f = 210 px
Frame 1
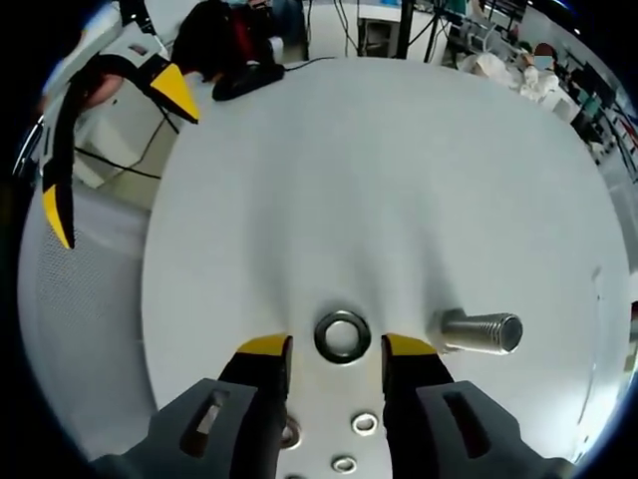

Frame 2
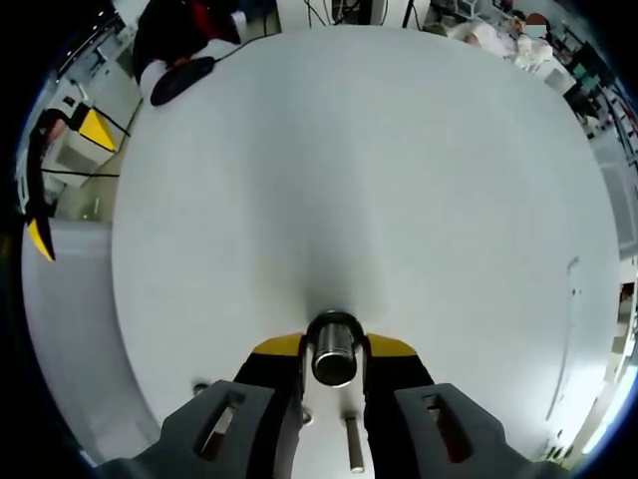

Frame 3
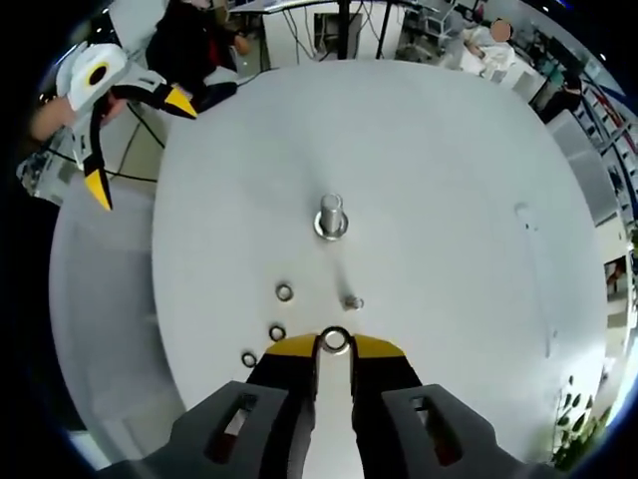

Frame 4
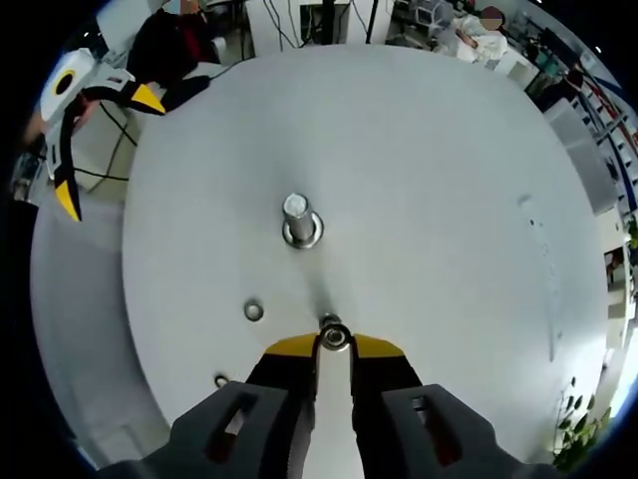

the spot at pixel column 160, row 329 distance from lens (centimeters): 16.9
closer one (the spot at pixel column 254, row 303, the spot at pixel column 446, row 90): spot at pixel column 254, row 303
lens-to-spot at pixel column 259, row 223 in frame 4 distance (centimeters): 20.1
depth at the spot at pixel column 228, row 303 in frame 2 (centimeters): 14.7
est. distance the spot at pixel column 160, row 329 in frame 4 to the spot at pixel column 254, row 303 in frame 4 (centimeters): 12.5
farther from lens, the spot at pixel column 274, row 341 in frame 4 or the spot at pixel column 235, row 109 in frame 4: spot at pixel column 235, row 109 in frame 4
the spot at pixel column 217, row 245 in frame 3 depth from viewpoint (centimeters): 23.1
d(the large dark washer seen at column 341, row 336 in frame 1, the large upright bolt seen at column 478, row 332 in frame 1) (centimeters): 8.2
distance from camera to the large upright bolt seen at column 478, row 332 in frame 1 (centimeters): 7.2
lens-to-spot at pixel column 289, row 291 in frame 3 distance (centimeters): 21.8
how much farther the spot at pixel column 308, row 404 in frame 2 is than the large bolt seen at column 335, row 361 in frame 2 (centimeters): 5.6
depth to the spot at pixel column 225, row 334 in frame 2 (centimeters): 14.3
